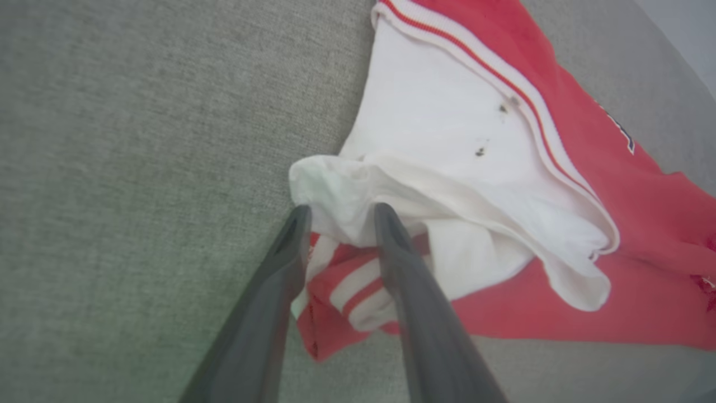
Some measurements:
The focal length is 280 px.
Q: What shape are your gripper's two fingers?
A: They are long and taper towards narrow, blunt tips.
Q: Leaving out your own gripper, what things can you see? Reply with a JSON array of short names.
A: ["red and white garment", "grey surface"]
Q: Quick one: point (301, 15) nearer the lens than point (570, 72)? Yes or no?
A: Yes
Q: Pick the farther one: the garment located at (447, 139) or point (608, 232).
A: My answer is point (608, 232).
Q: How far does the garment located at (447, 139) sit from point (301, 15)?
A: Roughly 0.086 metres.
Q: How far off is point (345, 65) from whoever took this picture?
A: Looks like 0.119 metres.
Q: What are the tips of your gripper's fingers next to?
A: They are next to a crumpled, folded part of a red and white garment.
